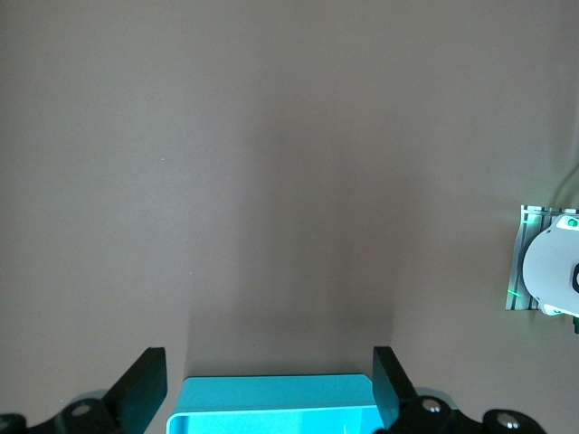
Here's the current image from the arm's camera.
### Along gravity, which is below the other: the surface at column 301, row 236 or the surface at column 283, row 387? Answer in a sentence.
Of the surface at column 301, row 236 and the surface at column 283, row 387, the surface at column 301, row 236 is lower.

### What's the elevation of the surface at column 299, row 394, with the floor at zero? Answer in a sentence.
The surface at column 299, row 394 is 0.055 m above the floor.

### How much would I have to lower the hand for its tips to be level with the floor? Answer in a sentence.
To bring its tips level with the floor, the hand must descend 0.368 m.

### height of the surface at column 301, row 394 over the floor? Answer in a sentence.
Relative to the floor, the height of the surface at column 301, row 394 is 0.055 m.

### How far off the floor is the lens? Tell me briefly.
The camera is 0.524 m above the floor.

